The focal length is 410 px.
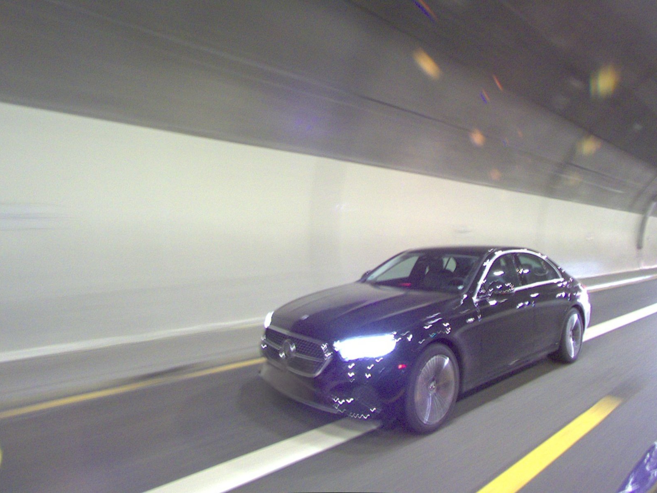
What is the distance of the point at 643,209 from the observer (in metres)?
21.5

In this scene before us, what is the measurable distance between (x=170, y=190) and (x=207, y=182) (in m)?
0.59

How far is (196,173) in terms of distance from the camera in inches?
259

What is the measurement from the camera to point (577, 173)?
14.8 metres

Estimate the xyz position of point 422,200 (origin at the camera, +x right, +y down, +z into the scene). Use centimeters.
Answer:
(235, -111, 1013)

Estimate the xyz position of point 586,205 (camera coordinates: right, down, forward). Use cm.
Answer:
(1073, -165, 1663)

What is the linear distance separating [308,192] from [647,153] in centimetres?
1680

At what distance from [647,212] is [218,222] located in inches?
976

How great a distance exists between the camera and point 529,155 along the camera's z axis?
12317 millimetres

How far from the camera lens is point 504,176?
39.5 feet

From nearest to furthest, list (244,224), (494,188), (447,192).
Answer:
1. (244,224)
2. (447,192)
3. (494,188)

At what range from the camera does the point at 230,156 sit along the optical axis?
6.81 m

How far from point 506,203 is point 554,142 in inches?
94.0

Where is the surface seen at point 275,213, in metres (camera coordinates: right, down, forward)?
(-0.99, -0.59, 7.57)

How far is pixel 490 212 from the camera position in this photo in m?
12.2

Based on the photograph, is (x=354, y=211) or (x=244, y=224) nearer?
(x=244, y=224)

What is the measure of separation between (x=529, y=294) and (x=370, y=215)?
4.99m

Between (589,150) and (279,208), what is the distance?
40.6 ft

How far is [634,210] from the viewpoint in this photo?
20.7 m

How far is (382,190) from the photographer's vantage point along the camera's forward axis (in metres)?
9.17

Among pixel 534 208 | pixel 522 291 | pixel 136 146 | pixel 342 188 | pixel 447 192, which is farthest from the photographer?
pixel 534 208

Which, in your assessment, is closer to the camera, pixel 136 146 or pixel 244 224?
pixel 136 146
